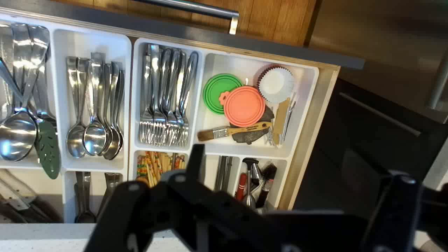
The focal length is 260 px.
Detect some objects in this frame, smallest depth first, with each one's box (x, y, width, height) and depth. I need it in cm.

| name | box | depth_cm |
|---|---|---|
| wooden drawer | [0, 0, 363, 223] | 44.5 |
| white cutlery tray | [0, 14, 319, 209] | 45.5 |
| metal spoon | [66, 57, 23, 101] | 46.9 |
| large metal serving spoon | [0, 26, 49, 135] | 47.4 |
| metal spoon | [98, 64, 15, 92] | 47.7 |
| metal fork | [159, 48, 14, 98] | 48.8 |
| metal spoon | [83, 59, 24, 97] | 50.8 |
| metal fork | [178, 51, 20, 96] | 50.8 |
| metal spoon | [104, 62, 18, 98] | 52.7 |
| metal fork | [139, 56, 15, 88] | 52.9 |
| metal fork | [150, 44, 16, 102] | 53.1 |
| metal fork | [164, 49, 16, 97] | 53.4 |
| green silicone lid | [203, 74, 40, 40] | 53.6 |
| white cupcake liner | [257, 65, 39, 38] | 54.1 |
| metal fork | [173, 51, 14, 95] | 54.2 |
| coral silicone lid | [219, 86, 46, 41] | 55.9 |
| wooden pastry brush | [197, 122, 75, 19] | 57.8 |

